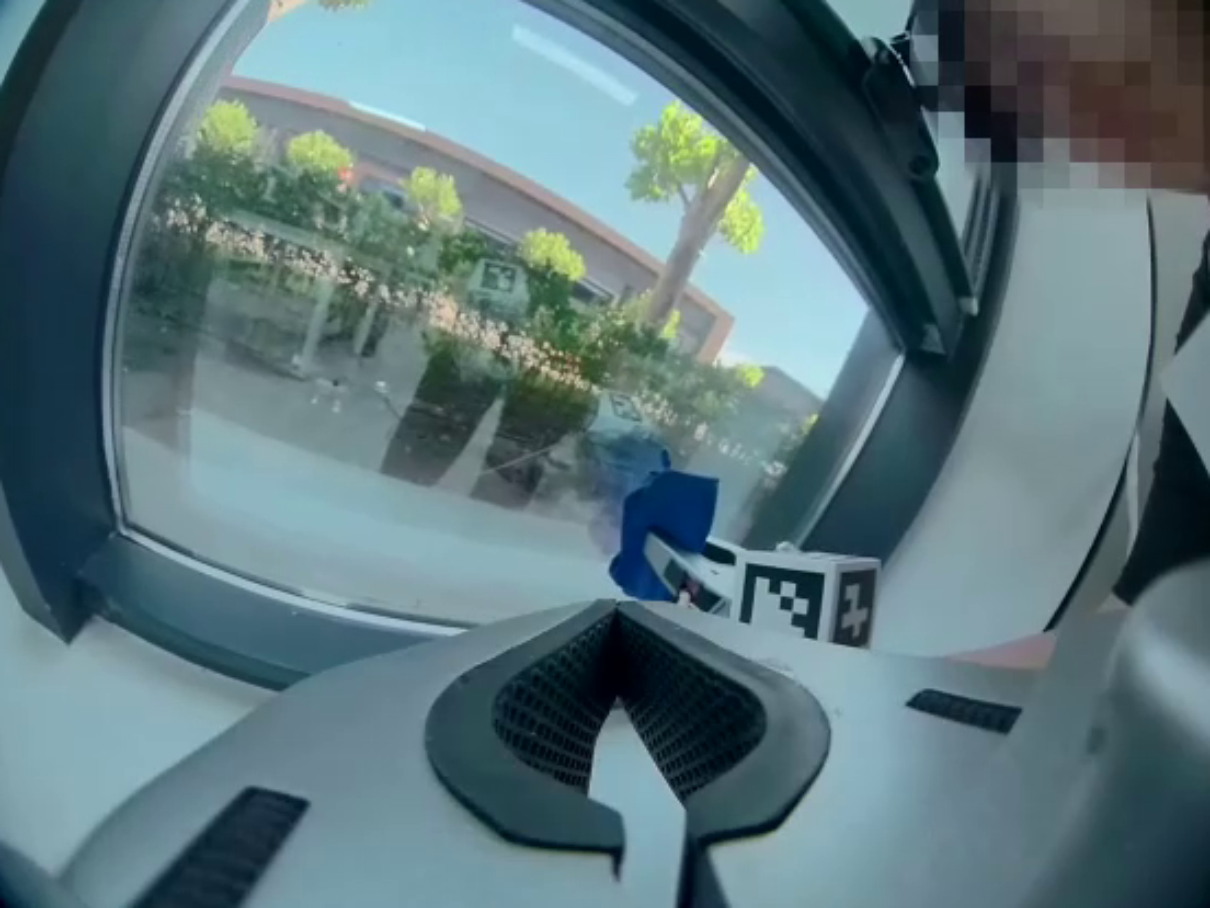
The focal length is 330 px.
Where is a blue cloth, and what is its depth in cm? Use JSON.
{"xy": [667, 531], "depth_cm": 29.7}
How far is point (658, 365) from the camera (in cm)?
33.9
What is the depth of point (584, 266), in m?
0.272
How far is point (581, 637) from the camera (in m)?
0.085
